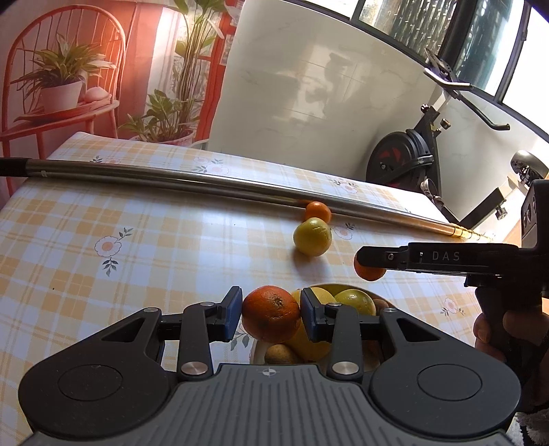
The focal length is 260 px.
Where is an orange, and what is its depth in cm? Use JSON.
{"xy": [271, 314], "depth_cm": 12.7}
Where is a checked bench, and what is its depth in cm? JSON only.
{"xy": [144, 240], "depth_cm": 26.2}
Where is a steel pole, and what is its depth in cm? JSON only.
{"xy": [172, 178], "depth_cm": 32.6}
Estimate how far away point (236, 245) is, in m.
0.30
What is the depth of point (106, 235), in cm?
24.8
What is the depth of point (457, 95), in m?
0.85
